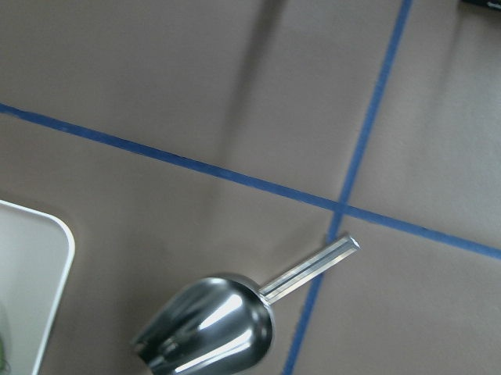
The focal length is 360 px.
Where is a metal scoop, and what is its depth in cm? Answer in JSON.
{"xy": [213, 330], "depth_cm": 33.4}
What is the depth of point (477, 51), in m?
0.364
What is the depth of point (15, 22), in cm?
36.0
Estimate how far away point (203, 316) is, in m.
0.332
